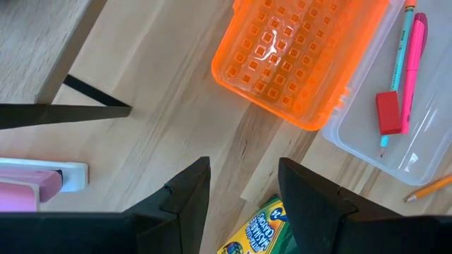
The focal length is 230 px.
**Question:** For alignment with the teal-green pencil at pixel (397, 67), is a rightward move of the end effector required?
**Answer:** yes

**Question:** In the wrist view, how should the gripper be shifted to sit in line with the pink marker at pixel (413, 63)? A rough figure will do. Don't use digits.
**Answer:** right by twenty-one centimetres; up by four centimetres

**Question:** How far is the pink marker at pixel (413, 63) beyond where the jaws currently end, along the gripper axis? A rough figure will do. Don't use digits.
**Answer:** eighteen centimetres

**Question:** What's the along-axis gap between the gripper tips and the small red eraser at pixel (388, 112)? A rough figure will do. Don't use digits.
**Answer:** sixteen centimetres

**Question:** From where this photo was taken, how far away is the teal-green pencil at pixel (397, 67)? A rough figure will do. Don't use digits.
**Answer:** twenty-seven centimetres

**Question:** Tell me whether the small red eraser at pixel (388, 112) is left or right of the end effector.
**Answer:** right

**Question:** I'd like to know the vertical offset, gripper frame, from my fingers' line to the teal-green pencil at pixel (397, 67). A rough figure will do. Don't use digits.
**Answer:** up by three centimetres

